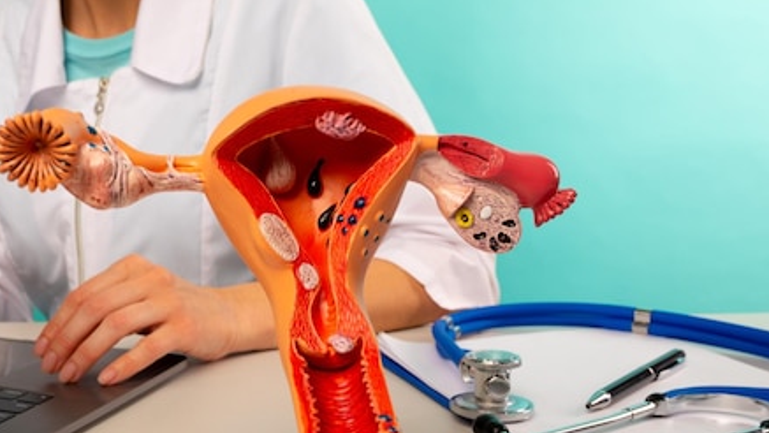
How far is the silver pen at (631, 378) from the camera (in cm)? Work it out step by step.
Edges: (585, 407), (685, 353)
Real size across the line of sight: about 7.1 cm
Size in pixels = sqrt((685 - 585)^2 + (407 - 353)^2) = 114 px
Focal length: about 1010 px
Depth = focal length * real size / size in pixels = 1010 * 7.1 / 114 = 62.9 cm
